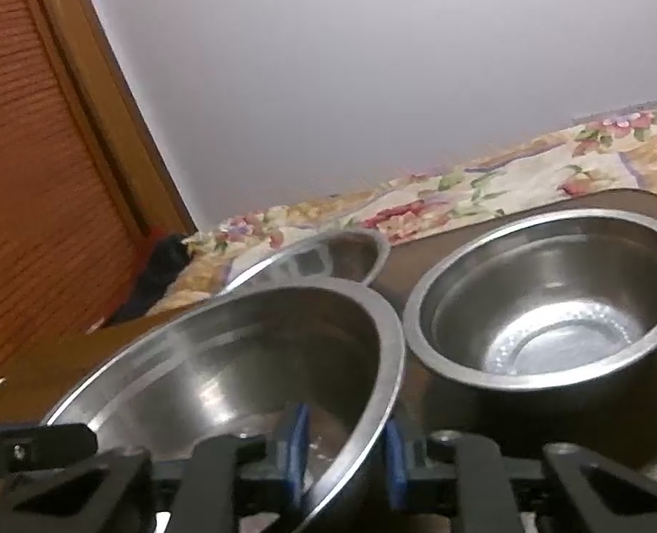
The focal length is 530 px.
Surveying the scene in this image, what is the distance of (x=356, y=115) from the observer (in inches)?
82.88

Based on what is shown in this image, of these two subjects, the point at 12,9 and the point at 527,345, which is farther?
the point at 12,9

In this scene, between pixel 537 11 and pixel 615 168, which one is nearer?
pixel 615 168

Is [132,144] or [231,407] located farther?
[132,144]

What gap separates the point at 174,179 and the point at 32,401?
2.15 metres

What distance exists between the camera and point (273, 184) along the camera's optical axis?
234.6cm

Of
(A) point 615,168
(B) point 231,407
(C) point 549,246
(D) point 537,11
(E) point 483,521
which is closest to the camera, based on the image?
(E) point 483,521

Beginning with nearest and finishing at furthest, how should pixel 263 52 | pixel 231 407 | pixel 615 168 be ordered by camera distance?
1. pixel 231 407
2. pixel 615 168
3. pixel 263 52

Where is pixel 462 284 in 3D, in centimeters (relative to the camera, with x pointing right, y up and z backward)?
(6.4, -0.8, -24.9)

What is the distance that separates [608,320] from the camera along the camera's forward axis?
0.731 feet

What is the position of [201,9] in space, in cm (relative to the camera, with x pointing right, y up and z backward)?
(-54.7, 110.3, -205.0)

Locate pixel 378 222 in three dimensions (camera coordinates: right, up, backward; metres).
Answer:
(0.117, 0.104, -1.243)

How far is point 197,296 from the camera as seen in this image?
1219 millimetres

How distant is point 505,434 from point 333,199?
134.9cm

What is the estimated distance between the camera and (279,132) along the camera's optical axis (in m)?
2.23

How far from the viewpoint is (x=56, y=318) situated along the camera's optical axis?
111.5 centimetres

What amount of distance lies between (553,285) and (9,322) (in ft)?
3.59

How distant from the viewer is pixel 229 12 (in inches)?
80.06

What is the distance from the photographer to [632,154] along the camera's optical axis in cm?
101.7

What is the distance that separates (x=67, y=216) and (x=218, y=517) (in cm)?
132.7

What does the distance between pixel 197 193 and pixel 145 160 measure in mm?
311

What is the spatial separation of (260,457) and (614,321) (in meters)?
0.19

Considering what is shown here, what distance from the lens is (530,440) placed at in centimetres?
19.0
